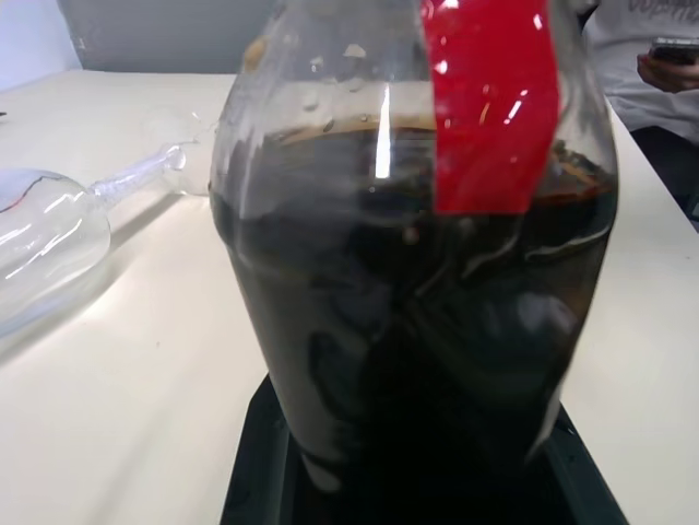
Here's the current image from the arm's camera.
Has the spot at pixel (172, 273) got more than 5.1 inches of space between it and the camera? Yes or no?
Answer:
Yes
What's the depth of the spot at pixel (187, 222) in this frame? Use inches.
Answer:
11.8
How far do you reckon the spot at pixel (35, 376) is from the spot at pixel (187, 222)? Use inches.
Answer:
5.3
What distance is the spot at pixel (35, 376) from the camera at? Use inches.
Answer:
7.8
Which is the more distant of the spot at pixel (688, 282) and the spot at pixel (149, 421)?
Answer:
spot at pixel (688, 282)
